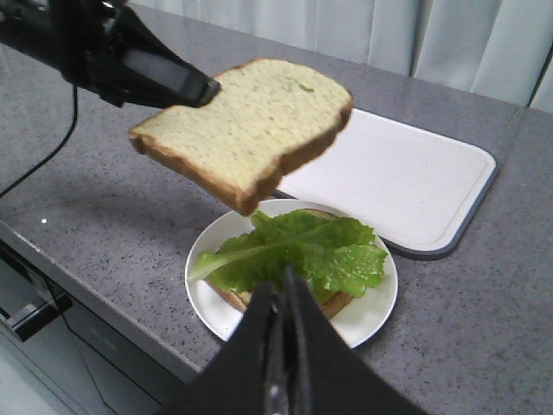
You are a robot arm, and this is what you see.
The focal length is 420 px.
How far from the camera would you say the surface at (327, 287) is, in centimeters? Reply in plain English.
32.9 cm.
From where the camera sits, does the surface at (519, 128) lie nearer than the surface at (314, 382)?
No
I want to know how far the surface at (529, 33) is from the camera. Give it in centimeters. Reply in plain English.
The camera is 62.4 cm from the surface at (529, 33).
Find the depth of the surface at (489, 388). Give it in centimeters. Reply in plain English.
The surface at (489, 388) sits about 31.4 cm away.
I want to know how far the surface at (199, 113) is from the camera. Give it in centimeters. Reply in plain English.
Maybe 30.5 cm.
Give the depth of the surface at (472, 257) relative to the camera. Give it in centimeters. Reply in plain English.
About 41.8 cm from the camera.
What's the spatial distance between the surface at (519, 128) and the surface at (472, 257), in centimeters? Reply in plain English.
About 30.5 cm, straight-line.
